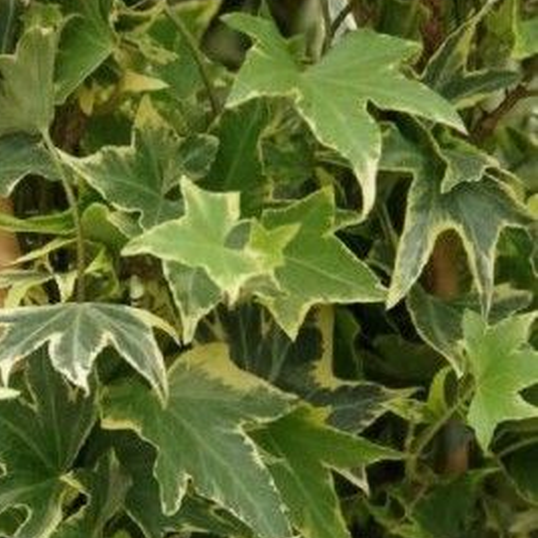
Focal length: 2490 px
Input: Check which of the brown stake at pixel column 454, row 466 and the leaf stem at pixel column 73, row 214 is farther from the camera.
Output: Comparing how far the brown stake at pixel column 454, row 466 and the leaf stem at pixel column 73, row 214 are from the camera, the farther is the brown stake.
Input: How far from the camera would you say the young leaf at pixel column 339, row 89 is?
Output: From the viewpoint of this photo, the young leaf at pixel column 339, row 89 is 650 millimeters away.
Input: What is the direct line distance between the brown stake at pixel column 454, row 466 and the spot at column 305, row 91?
Output: A straight line from the brown stake at pixel column 454, row 466 to the spot at column 305, row 91 would be 168 millimeters long.
Input: The spot at column 75, row 115 is how far from the camera?
Output: The distance between the camera and the spot at column 75, row 115 comes out to 700 millimeters.
Input: Give the 3D distance separating the leaf stem at pixel column 73, row 214 and the spot at column 281, row 353.
Output: Measured in 3D, the distance from the leaf stem at pixel column 73, row 214 to the spot at column 281, row 353 is 90 millimeters.
Input: For the log: distance between the spot at column 75, row 115 and the young leaf at pixel column 339, row 89?
Output: distance from the spot at column 75, row 115 to the young leaf at pixel column 339, row 89 is roughly 86 millimeters
Input: distance from camera to the spot at column 238, row 496?
Output: The spot at column 238, row 496 is at a depth of 648 millimeters.
